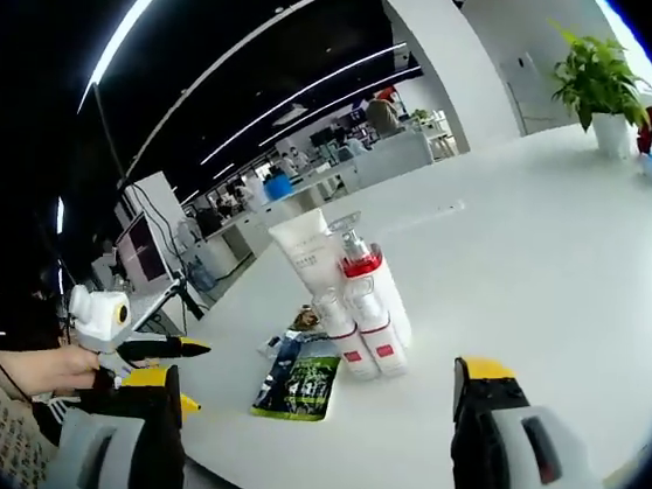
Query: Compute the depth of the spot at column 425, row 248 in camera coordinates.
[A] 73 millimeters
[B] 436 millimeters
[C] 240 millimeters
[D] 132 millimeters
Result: B
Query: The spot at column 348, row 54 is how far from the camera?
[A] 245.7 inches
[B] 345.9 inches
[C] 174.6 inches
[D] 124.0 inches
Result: D
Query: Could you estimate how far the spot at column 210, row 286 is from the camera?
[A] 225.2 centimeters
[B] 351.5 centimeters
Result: B
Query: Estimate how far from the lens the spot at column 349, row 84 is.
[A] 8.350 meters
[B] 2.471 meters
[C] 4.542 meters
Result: C
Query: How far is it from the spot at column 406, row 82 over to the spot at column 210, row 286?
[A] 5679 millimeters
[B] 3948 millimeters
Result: A
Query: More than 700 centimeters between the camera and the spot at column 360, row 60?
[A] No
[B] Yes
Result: A
